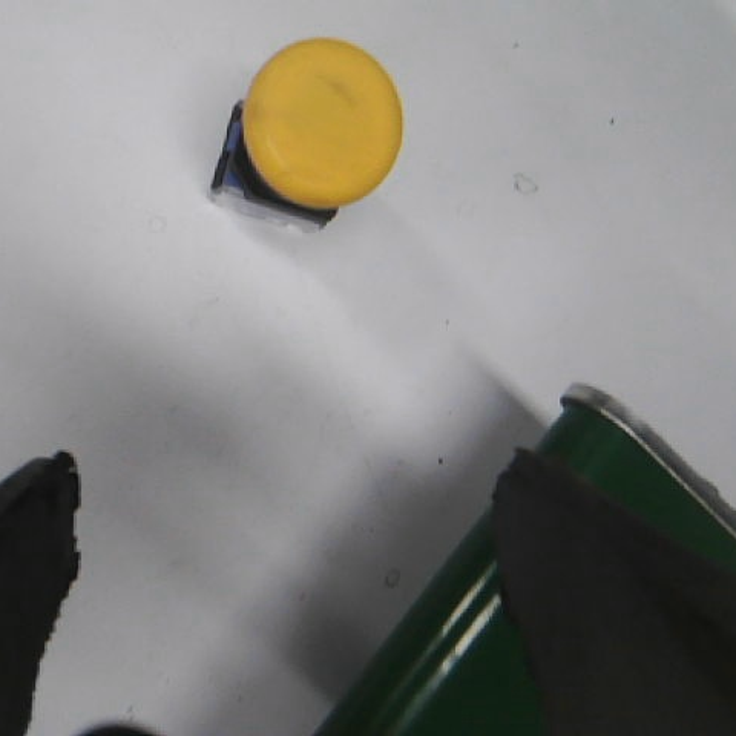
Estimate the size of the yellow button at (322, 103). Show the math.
Real span: about 4.0 cm
Endpoints: (322, 39), (322, 207)
Apparent span = 207 - 39 = 168 px
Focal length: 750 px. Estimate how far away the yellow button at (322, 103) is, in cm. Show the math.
Distance from the camera = focal length * real span / apparent span = 750 * 4.0 / 168 = 17.9 cm
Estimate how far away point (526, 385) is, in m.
0.265
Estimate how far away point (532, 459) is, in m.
0.113
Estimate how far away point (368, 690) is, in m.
0.187
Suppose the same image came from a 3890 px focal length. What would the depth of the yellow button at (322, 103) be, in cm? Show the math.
Distance from the camera = focal length * real span / apparent span = 3890 * 4.0 / 168 = 92.6 cm
